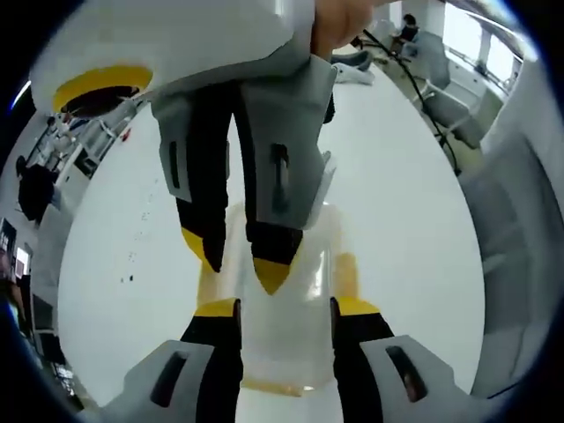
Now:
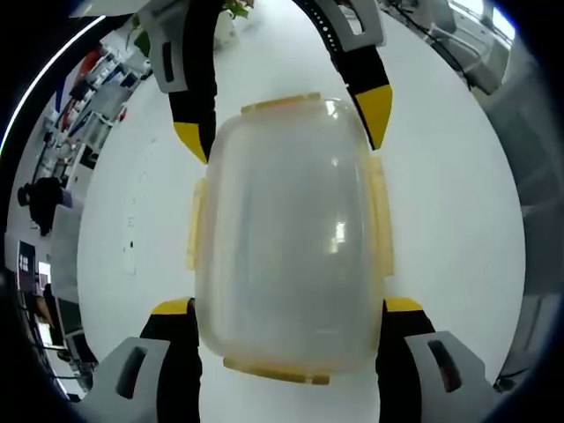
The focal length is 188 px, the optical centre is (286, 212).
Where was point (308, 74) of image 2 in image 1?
hidden
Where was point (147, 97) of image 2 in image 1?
[153, 126]
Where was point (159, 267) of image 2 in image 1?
[160, 305]
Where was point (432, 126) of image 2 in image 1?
[405, 210]
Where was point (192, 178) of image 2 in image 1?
hidden
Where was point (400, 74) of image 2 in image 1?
[387, 155]
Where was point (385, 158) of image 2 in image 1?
[360, 241]
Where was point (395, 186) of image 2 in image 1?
[365, 265]
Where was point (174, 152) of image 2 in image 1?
hidden
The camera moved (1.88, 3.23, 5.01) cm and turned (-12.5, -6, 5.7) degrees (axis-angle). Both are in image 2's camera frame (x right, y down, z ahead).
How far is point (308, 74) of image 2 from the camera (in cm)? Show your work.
Same point in image 1: hidden, so can't triangulate
Estimated depth ~ 22.0 cm
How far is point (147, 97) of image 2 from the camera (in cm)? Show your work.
Same point in image 1: (153, 126)
Lens distortion: too large to triangulate
Estimated depth ~ 41.7 cm
